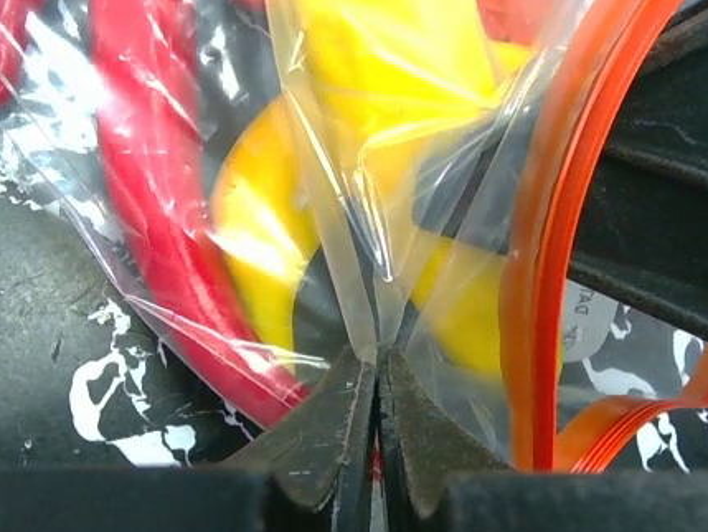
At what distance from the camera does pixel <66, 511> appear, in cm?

Close to 3.3 centimeters.

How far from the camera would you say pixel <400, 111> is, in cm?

Pixel <400, 111> sits about 12.3 centimeters away.

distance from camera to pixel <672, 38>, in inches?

Roughly 3.7 inches from the viewpoint.

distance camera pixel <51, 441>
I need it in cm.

Approximately 16.0 centimeters.

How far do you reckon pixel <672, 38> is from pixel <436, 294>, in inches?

Straight line: 2.4 inches.

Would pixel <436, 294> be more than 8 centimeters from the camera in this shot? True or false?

True

